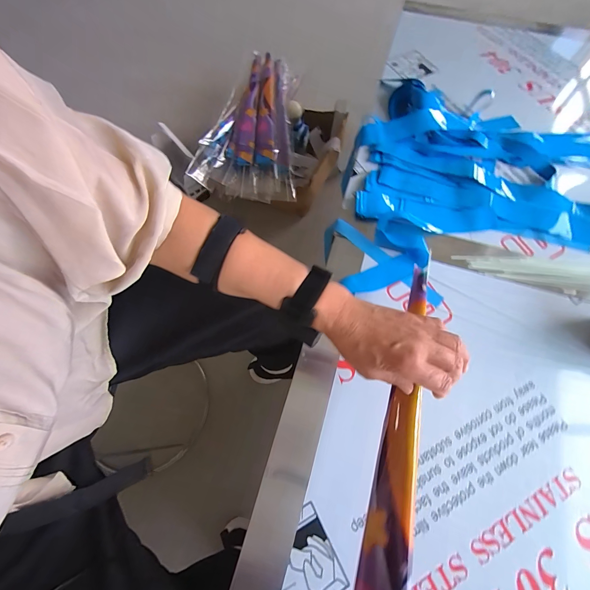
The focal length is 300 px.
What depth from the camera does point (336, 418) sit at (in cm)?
43.0

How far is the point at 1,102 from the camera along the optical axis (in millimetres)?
143

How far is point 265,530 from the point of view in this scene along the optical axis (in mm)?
577

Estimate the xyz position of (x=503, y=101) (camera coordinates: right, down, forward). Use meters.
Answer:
(0.489, -0.454, 0.719)

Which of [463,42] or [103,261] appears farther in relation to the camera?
[463,42]

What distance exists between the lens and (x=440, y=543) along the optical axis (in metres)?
0.35

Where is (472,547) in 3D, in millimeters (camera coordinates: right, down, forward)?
(210, 299, 350)

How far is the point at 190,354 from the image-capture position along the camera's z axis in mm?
439

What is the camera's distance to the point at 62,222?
0.647 feet

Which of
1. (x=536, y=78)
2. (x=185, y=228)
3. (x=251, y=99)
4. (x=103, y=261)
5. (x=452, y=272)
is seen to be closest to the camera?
(x=103, y=261)

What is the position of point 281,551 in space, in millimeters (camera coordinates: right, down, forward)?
(-26, 484, 552)

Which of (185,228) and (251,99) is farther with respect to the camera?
(251,99)

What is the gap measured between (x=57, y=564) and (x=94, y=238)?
34.3 centimetres

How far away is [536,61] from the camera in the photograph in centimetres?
74.3

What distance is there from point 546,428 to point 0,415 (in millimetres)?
578

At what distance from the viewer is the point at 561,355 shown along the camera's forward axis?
442mm

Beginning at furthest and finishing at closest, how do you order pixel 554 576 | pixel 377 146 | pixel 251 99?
pixel 251 99
pixel 377 146
pixel 554 576

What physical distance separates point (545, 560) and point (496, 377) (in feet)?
0.69

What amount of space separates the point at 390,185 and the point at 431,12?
2.283 feet

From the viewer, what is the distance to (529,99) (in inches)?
27.12

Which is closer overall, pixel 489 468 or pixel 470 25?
pixel 489 468

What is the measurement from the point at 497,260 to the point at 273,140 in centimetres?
73.7

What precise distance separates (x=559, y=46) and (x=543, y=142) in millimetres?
406
